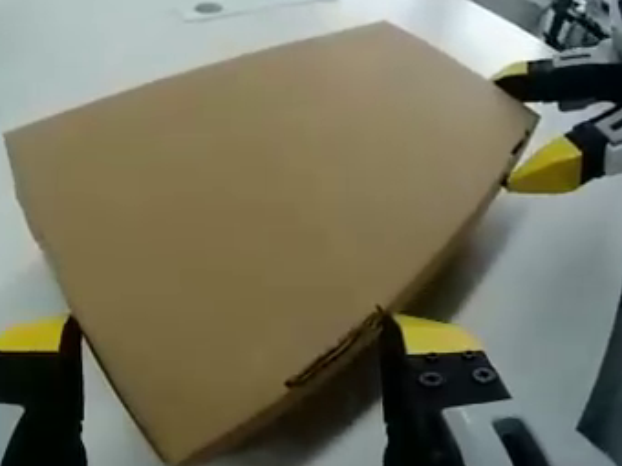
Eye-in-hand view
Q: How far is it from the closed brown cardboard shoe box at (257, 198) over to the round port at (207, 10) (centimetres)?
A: 43.4 centimetres
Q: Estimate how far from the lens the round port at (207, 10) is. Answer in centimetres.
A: 44.9 centimetres
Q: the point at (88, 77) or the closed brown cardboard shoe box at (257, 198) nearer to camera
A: the closed brown cardboard shoe box at (257, 198)
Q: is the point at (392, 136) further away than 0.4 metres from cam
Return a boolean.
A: false
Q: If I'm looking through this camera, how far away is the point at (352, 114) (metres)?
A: 0.190 metres
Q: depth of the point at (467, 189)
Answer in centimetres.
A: 17.8 centimetres
